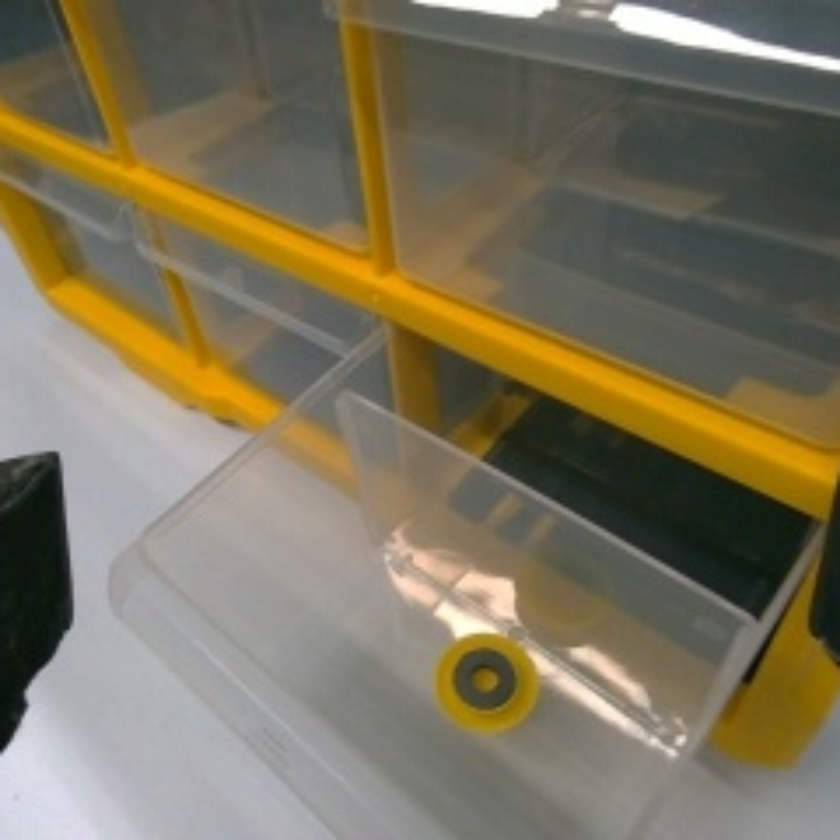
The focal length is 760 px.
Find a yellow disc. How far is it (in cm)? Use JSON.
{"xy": [484, 670], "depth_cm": 21.9}
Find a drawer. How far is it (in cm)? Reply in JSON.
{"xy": [460, 593], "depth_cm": 25.5}
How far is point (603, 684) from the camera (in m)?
0.23
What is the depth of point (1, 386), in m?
0.39
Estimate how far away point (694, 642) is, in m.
0.17
